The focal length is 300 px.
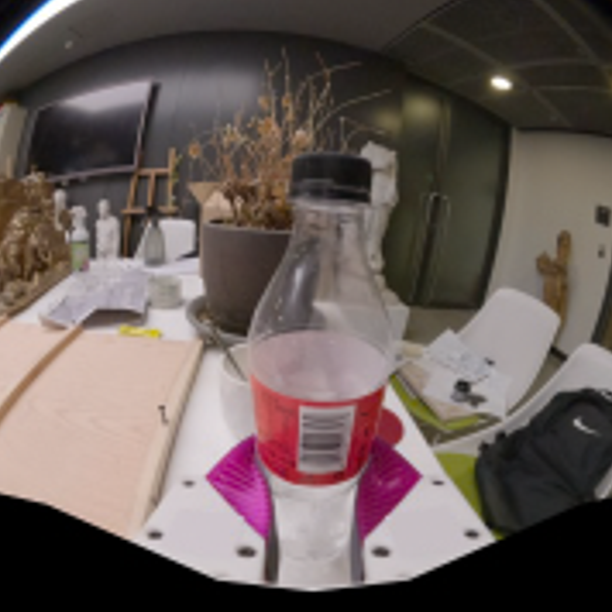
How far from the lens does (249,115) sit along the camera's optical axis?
2162 millimetres

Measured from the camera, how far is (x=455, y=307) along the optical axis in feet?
11.35

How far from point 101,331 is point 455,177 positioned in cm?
345.6

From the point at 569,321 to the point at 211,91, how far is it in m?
4.22

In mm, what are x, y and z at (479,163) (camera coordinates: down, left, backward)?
(-1717, -2028, -2811)

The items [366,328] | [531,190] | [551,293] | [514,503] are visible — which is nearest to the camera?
[366,328]

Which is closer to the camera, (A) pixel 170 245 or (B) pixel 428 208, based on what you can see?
(A) pixel 170 245

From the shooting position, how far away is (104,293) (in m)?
0.63

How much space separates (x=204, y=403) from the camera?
1.161 ft

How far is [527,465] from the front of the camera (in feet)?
1.52

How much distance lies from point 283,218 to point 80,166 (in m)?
2.60

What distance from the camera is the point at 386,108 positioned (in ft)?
7.81

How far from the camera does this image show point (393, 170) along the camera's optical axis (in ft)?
6.94

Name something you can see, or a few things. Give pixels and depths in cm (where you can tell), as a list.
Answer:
- clear plastic bottle [321, 366]
- dark screen [84, 135]
- dark round pot [245, 263]: 44.7 cm
- white table [204, 469]
- dark backpack [555, 459]
- white chair [514, 342]: 94.3 cm

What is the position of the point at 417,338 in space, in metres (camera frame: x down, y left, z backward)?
(0.282, -0.981, -2.508)

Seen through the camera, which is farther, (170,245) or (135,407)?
(170,245)

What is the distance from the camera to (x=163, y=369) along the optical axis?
40.4 cm

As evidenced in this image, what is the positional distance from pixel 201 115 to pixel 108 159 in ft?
2.90
